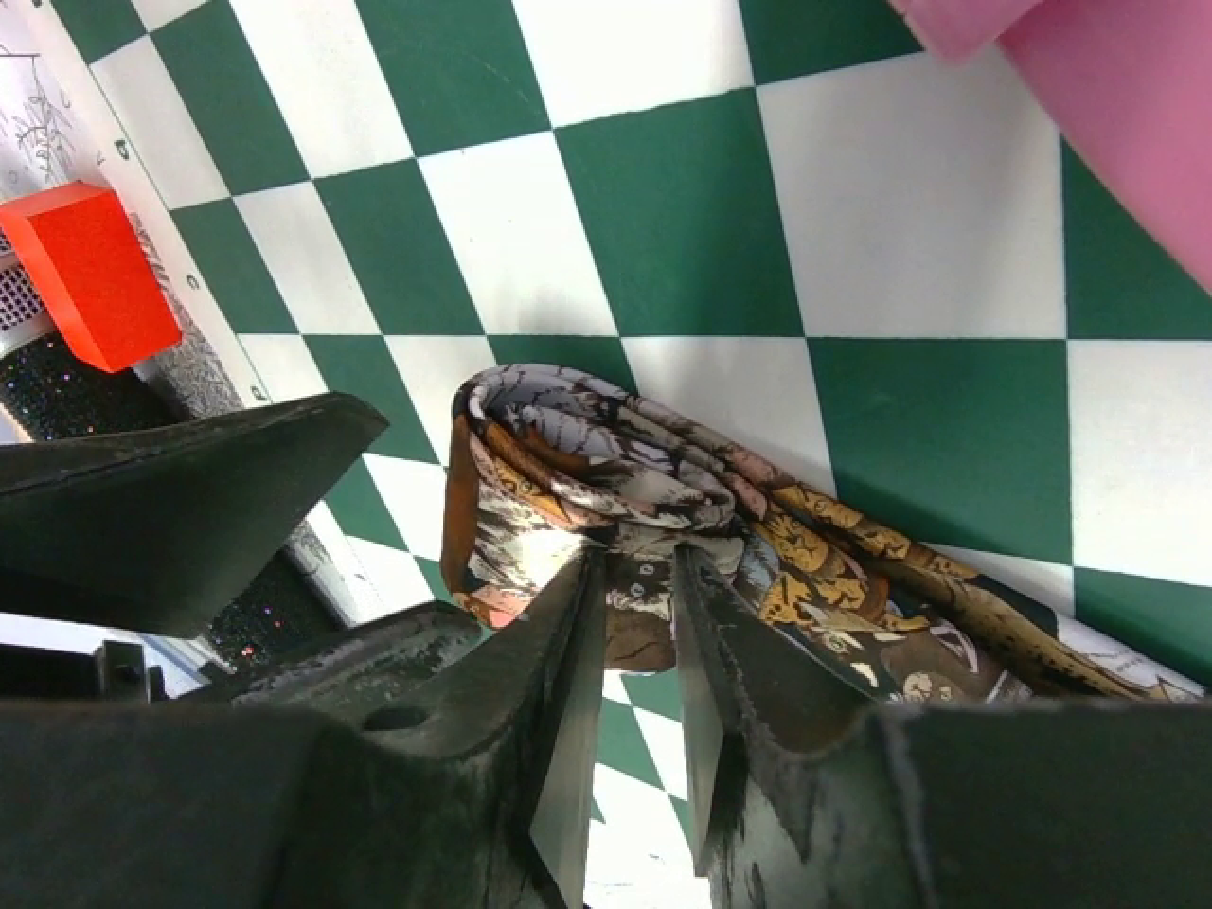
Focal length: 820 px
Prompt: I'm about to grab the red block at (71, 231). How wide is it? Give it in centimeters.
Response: 3.1 centimeters.

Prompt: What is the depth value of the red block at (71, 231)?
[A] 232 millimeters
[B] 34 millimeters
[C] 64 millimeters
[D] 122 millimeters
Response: [A] 232 millimeters

